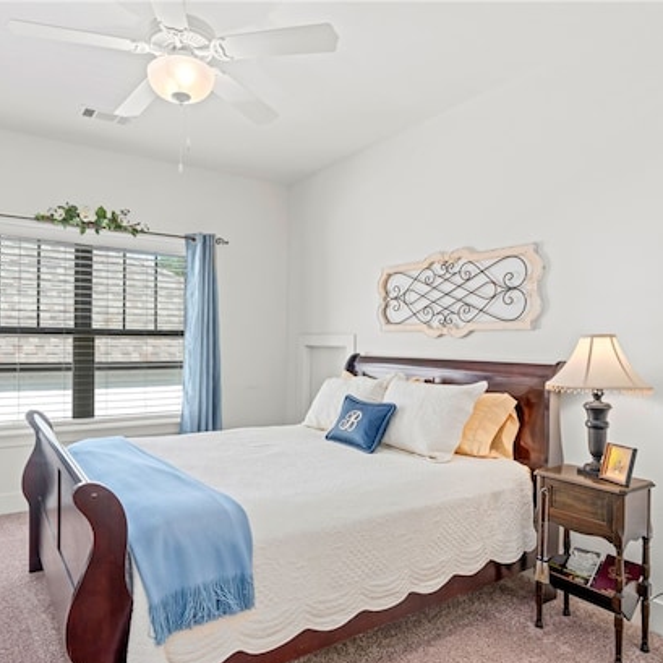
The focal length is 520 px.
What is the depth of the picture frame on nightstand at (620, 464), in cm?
225.2
